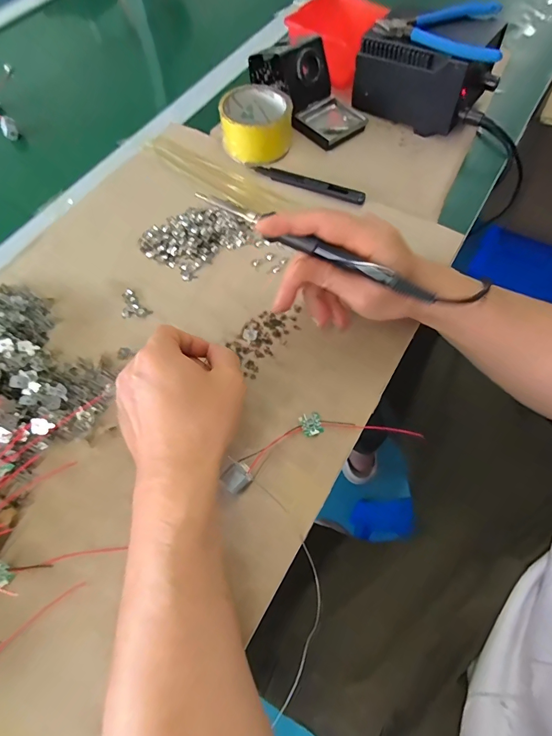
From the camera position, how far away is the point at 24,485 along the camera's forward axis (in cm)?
31.2

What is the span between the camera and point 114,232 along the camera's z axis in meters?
0.434

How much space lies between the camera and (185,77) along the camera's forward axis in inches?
44.57

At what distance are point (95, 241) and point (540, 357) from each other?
459 mm

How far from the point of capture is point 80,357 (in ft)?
1.203

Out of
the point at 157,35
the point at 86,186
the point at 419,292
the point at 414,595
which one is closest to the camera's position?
the point at 419,292

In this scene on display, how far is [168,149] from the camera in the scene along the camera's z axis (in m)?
0.502

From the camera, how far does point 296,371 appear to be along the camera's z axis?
0.359 meters

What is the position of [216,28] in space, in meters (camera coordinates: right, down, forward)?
(-0.167, -0.946, 1.084)

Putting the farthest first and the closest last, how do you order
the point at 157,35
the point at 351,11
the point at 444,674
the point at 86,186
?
the point at 157,35, the point at 351,11, the point at 86,186, the point at 444,674

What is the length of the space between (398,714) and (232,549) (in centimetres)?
20.6

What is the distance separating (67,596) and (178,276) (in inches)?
11.70

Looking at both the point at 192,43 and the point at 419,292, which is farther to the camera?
the point at 192,43

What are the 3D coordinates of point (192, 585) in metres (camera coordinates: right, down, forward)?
(-0.048, 0.126, 0.225)

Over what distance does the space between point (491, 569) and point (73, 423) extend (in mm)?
395

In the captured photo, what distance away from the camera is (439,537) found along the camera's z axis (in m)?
0.435

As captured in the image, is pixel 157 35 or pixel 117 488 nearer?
pixel 117 488

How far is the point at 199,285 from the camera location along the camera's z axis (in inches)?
16.00

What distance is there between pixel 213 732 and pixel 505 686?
0.244 metres

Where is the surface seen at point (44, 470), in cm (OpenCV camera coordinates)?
(-19.1, 8.5, 32.2)

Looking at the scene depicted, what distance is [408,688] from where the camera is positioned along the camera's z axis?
1.060 ft

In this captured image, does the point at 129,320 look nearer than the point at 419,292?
No

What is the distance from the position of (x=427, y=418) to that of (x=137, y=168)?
504 mm
